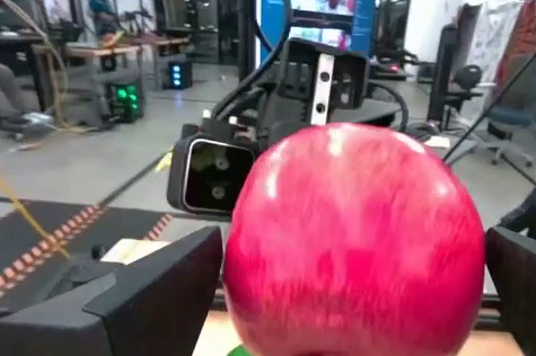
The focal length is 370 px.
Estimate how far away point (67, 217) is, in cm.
241.6
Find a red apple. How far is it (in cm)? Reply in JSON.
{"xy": [354, 265], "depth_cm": 8.3}
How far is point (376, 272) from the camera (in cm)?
8.3
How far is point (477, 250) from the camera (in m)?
0.095
